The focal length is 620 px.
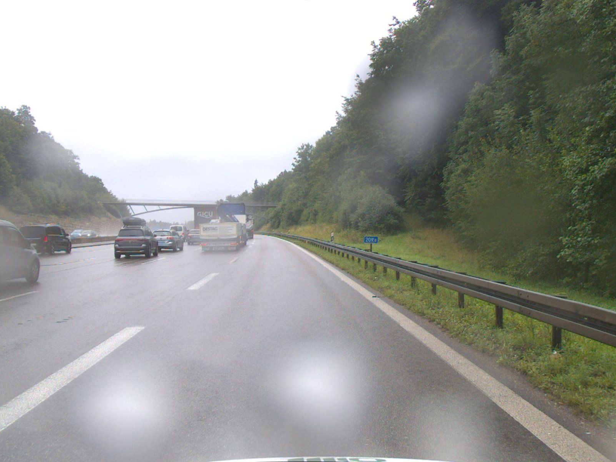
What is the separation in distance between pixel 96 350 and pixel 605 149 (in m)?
13.9

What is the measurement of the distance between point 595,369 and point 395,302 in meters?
6.93

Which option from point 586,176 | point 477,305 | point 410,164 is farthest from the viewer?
point 410,164

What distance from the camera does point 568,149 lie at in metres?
20.3

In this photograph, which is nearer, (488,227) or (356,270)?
(356,270)

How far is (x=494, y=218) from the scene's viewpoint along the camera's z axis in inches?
991

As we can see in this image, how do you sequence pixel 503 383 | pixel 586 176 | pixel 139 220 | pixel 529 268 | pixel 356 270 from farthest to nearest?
1. pixel 139 220
2. pixel 356 270
3. pixel 529 268
4. pixel 586 176
5. pixel 503 383

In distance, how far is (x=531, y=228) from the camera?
68.2 ft

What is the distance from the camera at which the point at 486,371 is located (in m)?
6.72

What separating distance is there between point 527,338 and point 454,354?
999 millimetres

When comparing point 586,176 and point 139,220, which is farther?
point 139,220

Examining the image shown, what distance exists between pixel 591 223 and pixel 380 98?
6303cm

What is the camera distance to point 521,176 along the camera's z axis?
61.9 ft

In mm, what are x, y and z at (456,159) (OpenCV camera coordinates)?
(10898, -4977, 45787)

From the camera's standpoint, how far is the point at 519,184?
22342mm

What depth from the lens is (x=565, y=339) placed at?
7363 millimetres

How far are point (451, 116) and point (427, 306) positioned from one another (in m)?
38.8

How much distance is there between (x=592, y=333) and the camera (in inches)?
234

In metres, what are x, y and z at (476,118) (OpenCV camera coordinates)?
(11.00, -6.99, 40.59)

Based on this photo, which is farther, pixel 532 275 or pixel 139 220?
pixel 139 220

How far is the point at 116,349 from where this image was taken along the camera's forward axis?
7.85 metres

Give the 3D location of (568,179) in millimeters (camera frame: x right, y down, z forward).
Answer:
(7480, -1413, 17913)

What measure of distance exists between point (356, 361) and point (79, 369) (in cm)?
310
